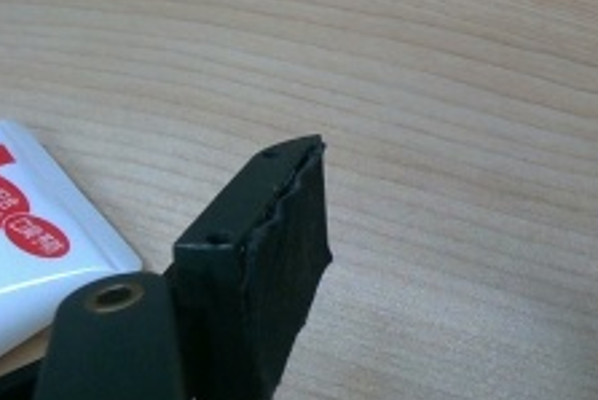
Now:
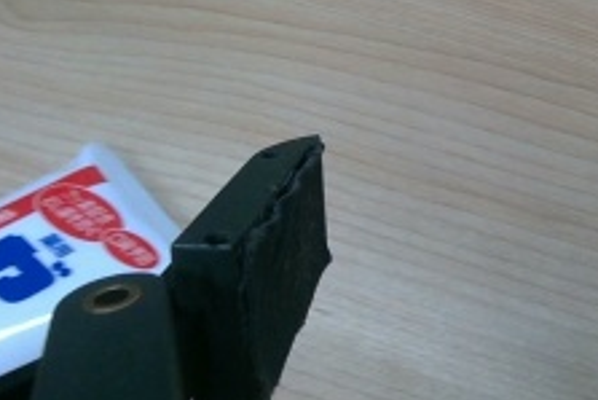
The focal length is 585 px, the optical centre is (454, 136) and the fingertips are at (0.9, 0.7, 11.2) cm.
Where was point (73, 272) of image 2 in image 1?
out of view
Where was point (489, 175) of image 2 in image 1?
[442, 149]
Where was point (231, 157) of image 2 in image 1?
[161, 133]
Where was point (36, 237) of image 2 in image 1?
out of view
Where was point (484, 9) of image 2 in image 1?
out of view
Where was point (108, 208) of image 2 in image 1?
[13, 191]
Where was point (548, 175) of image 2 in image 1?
[507, 148]
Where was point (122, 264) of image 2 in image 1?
[26, 253]
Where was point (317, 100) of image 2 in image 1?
[258, 71]
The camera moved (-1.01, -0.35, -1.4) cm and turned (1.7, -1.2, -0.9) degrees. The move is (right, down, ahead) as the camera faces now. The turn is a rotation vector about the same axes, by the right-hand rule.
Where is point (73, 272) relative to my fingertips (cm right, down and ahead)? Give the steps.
Same point in image 1: out of view, so can't triangulate
Depth ≈ 13.5 cm
Right of the camera = (x - centre x) × depth / focal length = (73 - 454) × 13.5 / 585 = -8.8 cm
Down from the camera = (y - centre y) × depth / focal length = (272 - 136) × 13.5 / 585 = 3.1 cm
From the fingertips = (right, down, depth) - fingertips = (-8.8, 3.1, 13.5) - (0.9, 0.7, 11.2) = (-9.7, 2.4, 2.3) cm
If I closed now, would that point be between the fingertips? no
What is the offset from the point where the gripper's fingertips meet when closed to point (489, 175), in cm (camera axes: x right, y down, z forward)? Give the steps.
Same point in image 1: (442, 149)
Lens distortion: small
With the camera's turn undone = (442, 149) rotated by (-1.7, 1.2, 0.9) degrees = (454, 166)
Parallax in x = 454 - 489 = -35 px
Pixels from centre = 454 - 454 = 0 px
Depth = (focal length × move right - pixels from centre × move ahead) / parallax = (585 × (-1.01) - 0 × (-1.4)) / (-35) = (-590.85 - 0) / (-35) = -590.85 / (-35) = 16.9 cm
Right of the camera = (x - centre x) × depth / focal length = (489 - 454) × 16.9 / 585 = 1.0 cm
Down from the camera = (y - centre y) × depth / focal length = (175 - 136) × 16.9 / 585 = 1.1 cm
From the fingertips = (right, down, depth) - fingertips = (1.0, 1.1, 16.9) - (0.9, 0.7, 11.2) = (0.1, 0.4, 5.7) cm
If I closed now, would that point be between the fingertips? no
